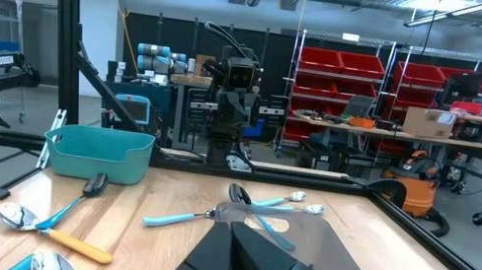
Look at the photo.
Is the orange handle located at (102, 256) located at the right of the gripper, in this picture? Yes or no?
No.

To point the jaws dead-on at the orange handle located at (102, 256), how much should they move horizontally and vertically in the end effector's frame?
12.8 centimeters to the left; 17.0 centimeters down.

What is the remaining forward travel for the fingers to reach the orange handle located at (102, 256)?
Roughly 23.7 centimeters.

